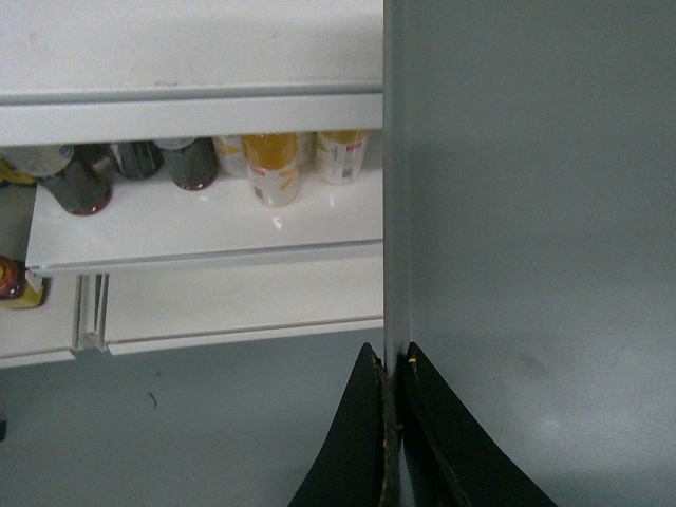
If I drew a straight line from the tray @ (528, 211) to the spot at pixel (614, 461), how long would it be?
About 6.6 centimetres apart.
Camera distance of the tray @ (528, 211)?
The tray @ (528, 211) sits about 11.8 centimetres away.
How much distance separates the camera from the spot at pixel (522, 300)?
Depth: 11.3 centimetres.
